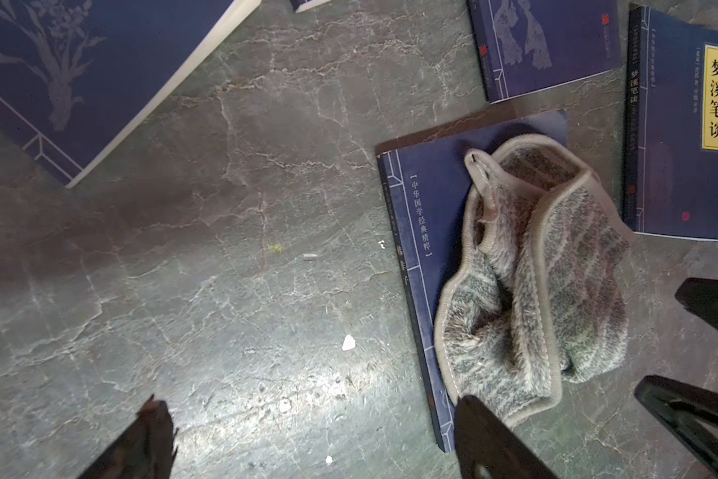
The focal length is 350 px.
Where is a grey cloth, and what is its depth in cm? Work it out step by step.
Location: (532, 314)
Endpoints: (459, 268), (622, 298)
Size in the image = √((622 - 459)² + (298 - 268)²) = 166 px
Actual size ≈ 10.7 cm
Distance from the camera = focal length · actual size / size in the image = 350 · 10.7 / 166 = 22.6 cm
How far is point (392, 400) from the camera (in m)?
0.22
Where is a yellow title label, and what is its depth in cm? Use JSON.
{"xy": [717, 82], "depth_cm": 32.9}
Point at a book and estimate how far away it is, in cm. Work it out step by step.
Location: (686, 69)
Endpoints: (683, 237), (690, 23)
Size in the image = √((690 - 683)² + (237 - 23)²) = 214 px
Actual size ≈ 18.6 cm
Distance from the camera = focal length · actual size / size in the image = 350 · 18.6 / 214 = 30.4 cm
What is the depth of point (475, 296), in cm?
22.5
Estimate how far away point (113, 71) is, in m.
0.15
